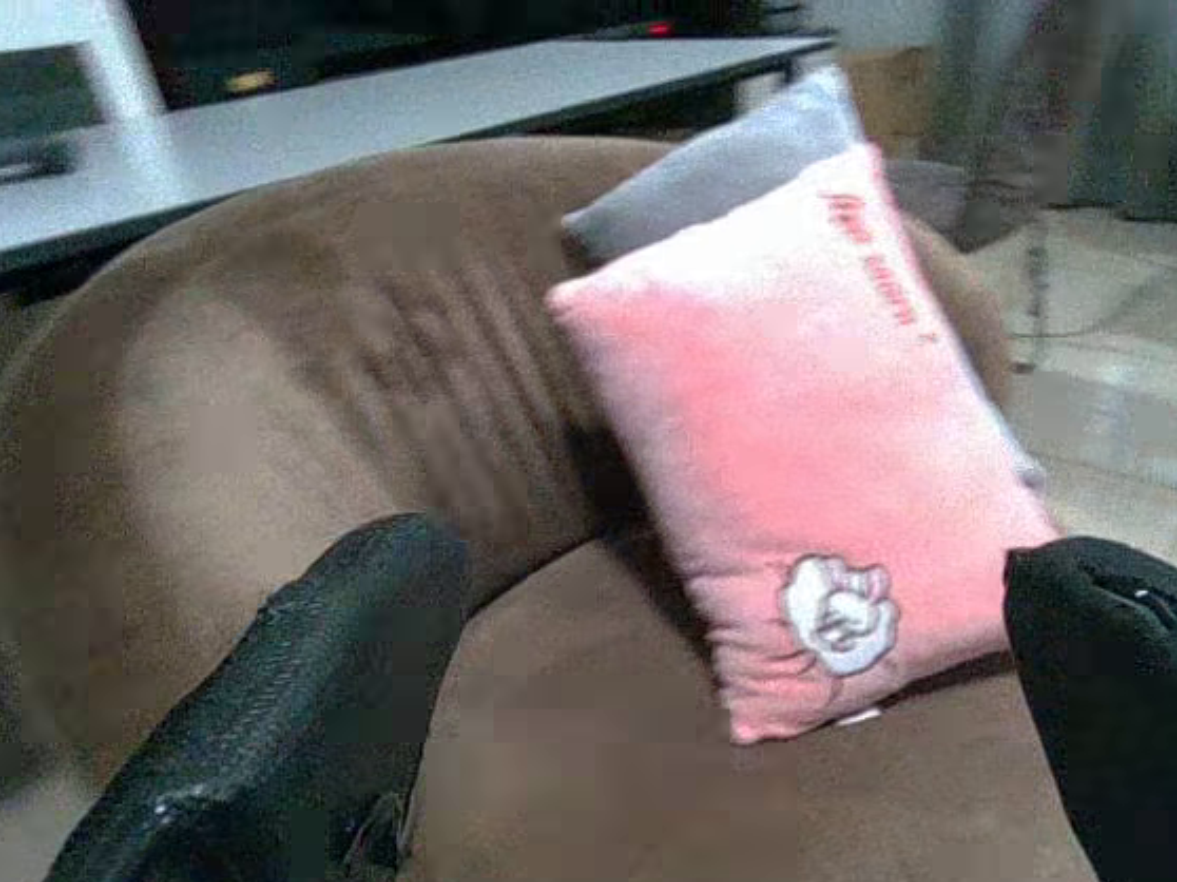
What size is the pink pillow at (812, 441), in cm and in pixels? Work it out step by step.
Real span ≈ 35.9 cm
Edges: (718, 223), (915, 678)
Span in the image = sqrt((915 - 718)^2 + (678 - 223)^2) = 496 px
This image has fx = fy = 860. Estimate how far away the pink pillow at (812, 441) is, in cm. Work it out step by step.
Depth = focal length * real span / span in the image = 860 * 35.9 / 496 = 62.2 cm
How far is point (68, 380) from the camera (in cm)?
53.5
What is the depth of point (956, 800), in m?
0.57
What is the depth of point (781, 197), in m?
0.66
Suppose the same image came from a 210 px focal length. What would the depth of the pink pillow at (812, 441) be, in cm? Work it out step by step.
Depth = focal length * real span / span in the image = 210 * 35.9 / 496 = 15.2 cm
